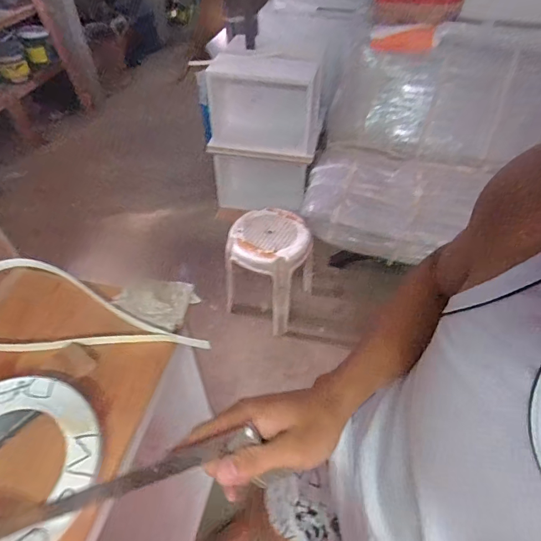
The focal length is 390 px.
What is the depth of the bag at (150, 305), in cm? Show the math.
Edges: (113, 297), (182, 325)
Real span: about 14.3 cm
Span in the image = sqrt((182 - 113)^2 + (325 - 297)^2) = 74 px
Distance = focal length * real span / span in the image = 390 * 14.3 / 74 = 75.4 cm
